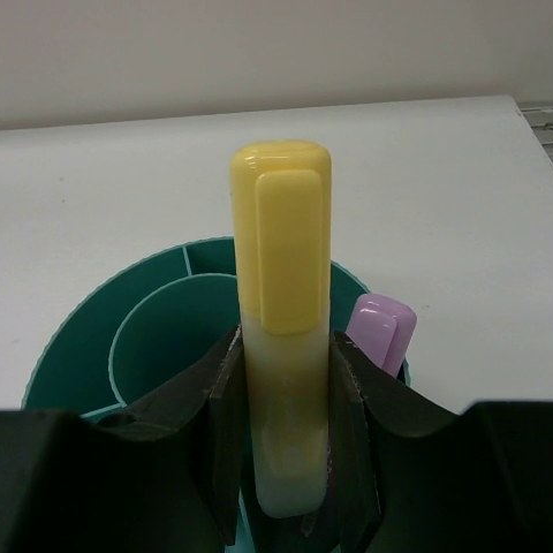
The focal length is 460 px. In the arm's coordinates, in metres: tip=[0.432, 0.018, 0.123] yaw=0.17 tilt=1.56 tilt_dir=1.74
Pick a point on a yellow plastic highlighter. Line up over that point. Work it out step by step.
Yellow plastic highlighter: at (281, 242)
Spot straight below the gripper: (286, 338)
Gap right in the picture ≈ 0.002 m
Gap up in the picture ≈ -0.010 m (as if seen from straight overhead; perspective puts the point's pixel above the landing spot)
Picture right, in the arm's axes = (cos(yaw), sin(yaw)) = (cos(0.17), sin(0.17)) = (0.986, 0.169)
Picture up, in the arm's axes = (-sin(yaw), cos(yaw)) = (-0.169, 0.986)
Move = gap right × picture right + gap up × picture up = 0.002 × (0.986, 0.169) + (-0.010) × (-0.169, 0.986) = (0.004, -0.010) m
Target = tip + move = (0.432, 0.018) + (0.004, -0.010) = (0.436, 0.008) m
Distance to move = √(0.004² + (-0.010)²) = 0.011 m
Already lined up (within 0.02 m)? 0.011 < 0.02, so yes
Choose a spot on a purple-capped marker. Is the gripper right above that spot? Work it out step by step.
Purple-capped marker: at (380, 328)
Spot straight below the gripper: (286, 338)
Gap right in the picture ≈ 0.031 m
Gap up in the picture ≈ 0.003 m
Picture right, in the arm's axes = (cos(yaw), sin(yaw)) = (cos(0.17), sin(0.17)) = (0.986, 0.169)
Picture up, in the arm's axes = (-sin(yaw), cos(yaw)) = (-0.169, 0.986)
Move = gap right × picture right + gap up × picture up = 0.031 × (0.986, 0.169) + 0.003 × (-0.169, 0.986) = (0.030, 0.008) m
Target = tip + move = (0.432, 0.018) + (0.030, 0.008) = (0.462, 0.026) m
Distance to move = √(0.030² + 0.008²) = 0.031 m
Lined up (within 0.02 m)? 0.031 ≥ 0.02, so no
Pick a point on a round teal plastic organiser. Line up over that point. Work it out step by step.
Round teal plastic organiser: at (72, 346)
Spot straight below the gripper: (286, 338)
Gap right in the picture ≈ -0.097 m
Gap up in the picture ≈ 0.022 m
Picture right, in the arm's axes = (cos(yaw), sin(yaw)) = (cos(0.17), sin(0.17)) = (0.986, 0.169)
Picture up, in the arm's axes = (-sin(yaw), cos(yaw)) = (-0.169, 0.986)
Move = gap right × picture right + gap up × picture up = -0.097 × (0.986, 0.169) + 0.022 × (-0.169, 0.986) = (-0.099, 0.005) m
Target = tip + move = (0.432, 0.018) + (-0.099, 0.005) = (0.333, 0.023) m
Distance to move = √((-0.099)² + 0.005²) = 0.099 m
Already lined up (within 0.02 m)? 0.099 ≥ 0.02, so no
